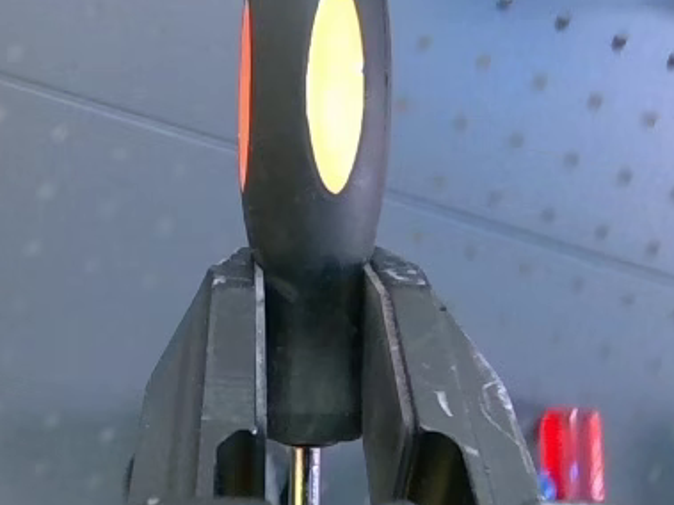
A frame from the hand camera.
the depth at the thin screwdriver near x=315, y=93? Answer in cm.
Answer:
10.9 cm
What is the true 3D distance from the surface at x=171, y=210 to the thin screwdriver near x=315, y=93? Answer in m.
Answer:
0.181 m
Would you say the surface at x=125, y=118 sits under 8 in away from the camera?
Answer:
Nope
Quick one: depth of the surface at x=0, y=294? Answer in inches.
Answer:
10.9 in
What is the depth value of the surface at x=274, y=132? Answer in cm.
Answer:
11.0 cm
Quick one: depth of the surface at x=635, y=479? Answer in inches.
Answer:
13.3 in
